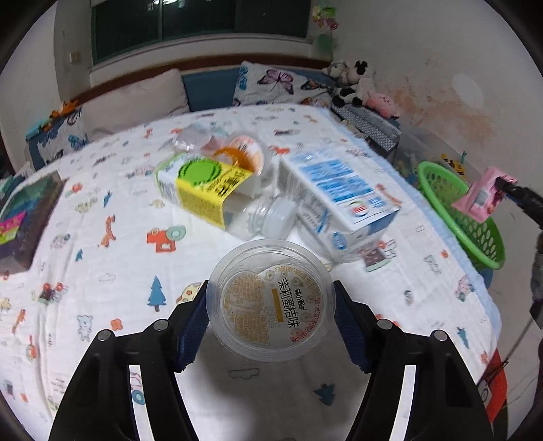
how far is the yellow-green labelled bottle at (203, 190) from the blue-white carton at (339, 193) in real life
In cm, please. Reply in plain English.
Best guess: 11.8 centimetres.
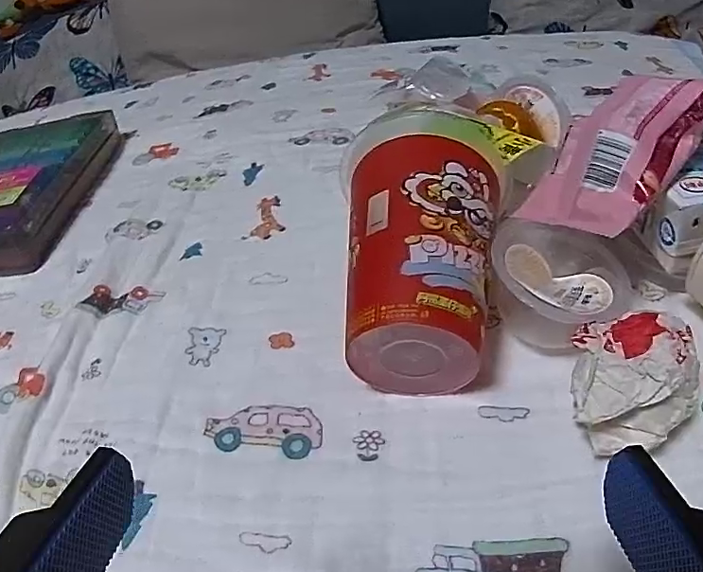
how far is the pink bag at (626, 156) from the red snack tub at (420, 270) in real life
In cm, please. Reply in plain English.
Best guess: 11.4 centimetres.
